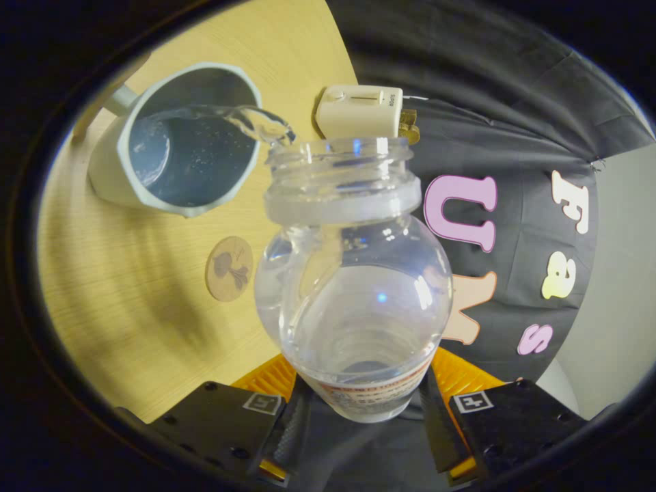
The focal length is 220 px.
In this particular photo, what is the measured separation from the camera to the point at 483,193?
74.8 centimetres

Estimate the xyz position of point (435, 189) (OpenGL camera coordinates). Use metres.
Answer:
(0.421, 0.267, -0.800)

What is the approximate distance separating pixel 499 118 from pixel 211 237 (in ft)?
4.17

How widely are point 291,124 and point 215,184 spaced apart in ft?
0.98

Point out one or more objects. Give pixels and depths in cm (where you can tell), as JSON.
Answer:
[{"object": "clear plastic bottle", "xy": [352, 294]}, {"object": "clear stream", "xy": [249, 119]}, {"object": "pale mug", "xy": [167, 137]}, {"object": "round coaster", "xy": [229, 268], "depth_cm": 26.9}, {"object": "cream box", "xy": [362, 111], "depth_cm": 33.7}]

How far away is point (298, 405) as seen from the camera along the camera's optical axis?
72 mm

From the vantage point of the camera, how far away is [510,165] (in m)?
0.71

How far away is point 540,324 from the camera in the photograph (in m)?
0.65

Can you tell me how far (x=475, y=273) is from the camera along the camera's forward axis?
0.74 metres

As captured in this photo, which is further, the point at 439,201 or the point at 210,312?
the point at 439,201

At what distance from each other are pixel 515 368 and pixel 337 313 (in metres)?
1.29

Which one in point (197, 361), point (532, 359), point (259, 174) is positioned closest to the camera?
point (197, 361)

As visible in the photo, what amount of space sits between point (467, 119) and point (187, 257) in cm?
121.1

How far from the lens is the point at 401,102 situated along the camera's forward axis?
34.2cm

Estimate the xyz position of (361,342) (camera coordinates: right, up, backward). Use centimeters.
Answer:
(0.9, -3.2, -5.9)

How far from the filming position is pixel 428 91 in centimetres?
69.6

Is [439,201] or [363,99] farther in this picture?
[439,201]

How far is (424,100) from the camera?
812 millimetres
